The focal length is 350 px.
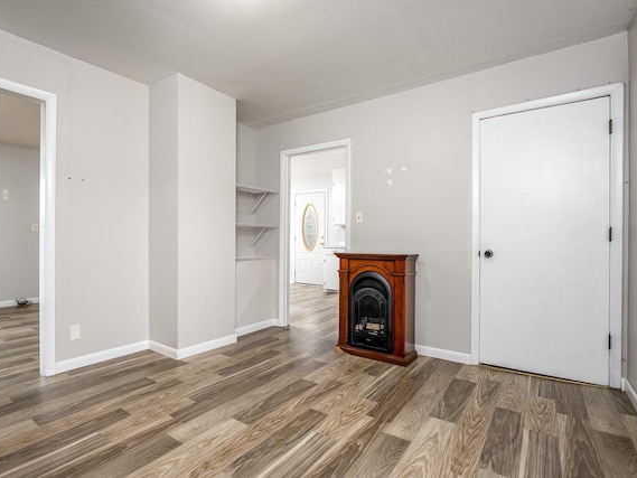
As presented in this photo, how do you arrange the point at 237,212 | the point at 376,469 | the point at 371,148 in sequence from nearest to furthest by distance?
the point at 376,469 → the point at 371,148 → the point at 237,212

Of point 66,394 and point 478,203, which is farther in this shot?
point 478,203

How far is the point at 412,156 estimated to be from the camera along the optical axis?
331 centimetres

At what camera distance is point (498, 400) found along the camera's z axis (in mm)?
2341

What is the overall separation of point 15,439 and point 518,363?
3326mm

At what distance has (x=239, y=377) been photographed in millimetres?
2643

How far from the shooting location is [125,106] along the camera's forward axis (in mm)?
3115

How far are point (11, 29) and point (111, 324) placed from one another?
230 cm

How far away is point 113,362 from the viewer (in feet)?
9.63

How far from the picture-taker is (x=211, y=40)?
8.24ft

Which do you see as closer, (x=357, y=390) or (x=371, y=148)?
(x=357, y=390)

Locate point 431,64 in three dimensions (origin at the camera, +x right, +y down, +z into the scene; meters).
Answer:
(0.91, -1.41, 2.88)

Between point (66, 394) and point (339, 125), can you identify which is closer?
point (66, 394)

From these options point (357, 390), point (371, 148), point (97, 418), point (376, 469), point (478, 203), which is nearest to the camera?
point (376, 469)

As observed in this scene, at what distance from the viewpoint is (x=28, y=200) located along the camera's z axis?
5.61m

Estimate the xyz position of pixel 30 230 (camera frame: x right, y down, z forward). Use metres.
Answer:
(-4.76, -0.15, 5.65)

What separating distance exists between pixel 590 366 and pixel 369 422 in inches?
68.6

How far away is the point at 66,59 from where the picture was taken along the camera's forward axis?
270 centimetres

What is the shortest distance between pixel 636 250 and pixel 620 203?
1.26ft

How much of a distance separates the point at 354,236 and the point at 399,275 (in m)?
0.78

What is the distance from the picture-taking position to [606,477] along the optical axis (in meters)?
1.59

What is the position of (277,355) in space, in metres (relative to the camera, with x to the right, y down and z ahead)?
(-0.38, 1.06, 3.18)

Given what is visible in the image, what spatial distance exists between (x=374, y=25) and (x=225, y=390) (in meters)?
2.67
